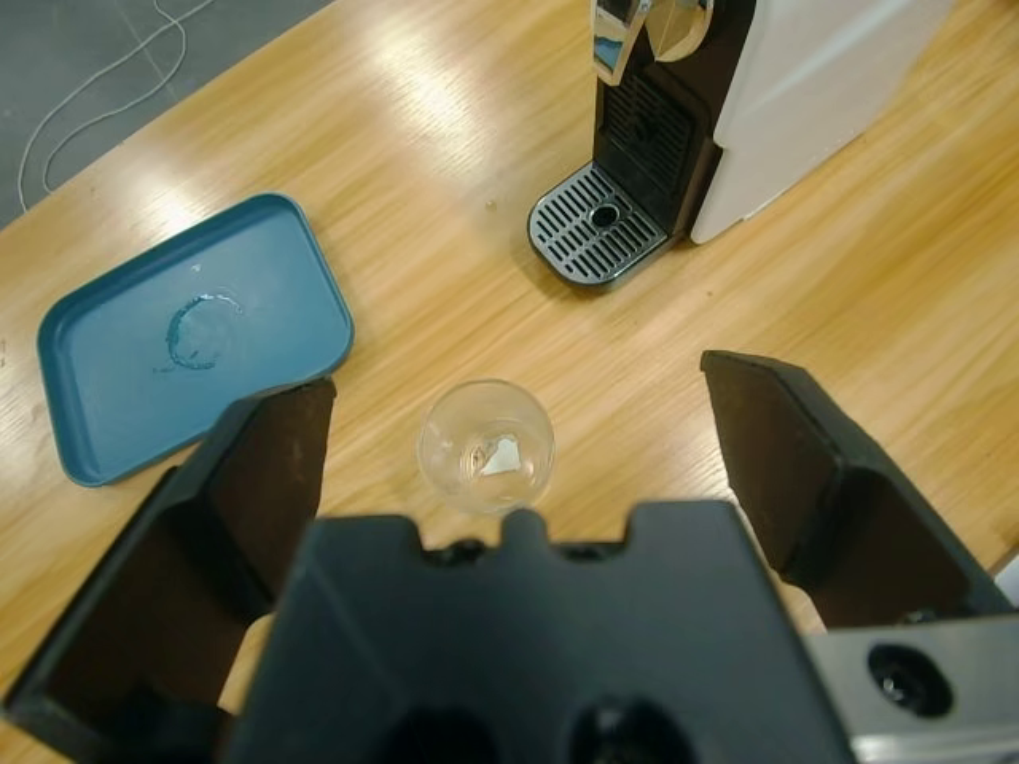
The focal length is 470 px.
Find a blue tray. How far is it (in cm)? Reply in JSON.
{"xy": [231, 311], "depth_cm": 37.1}
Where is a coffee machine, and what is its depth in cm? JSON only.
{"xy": [726, 96], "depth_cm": 21.4}
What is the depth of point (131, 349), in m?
0.372
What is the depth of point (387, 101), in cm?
40.7
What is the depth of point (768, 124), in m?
0.247
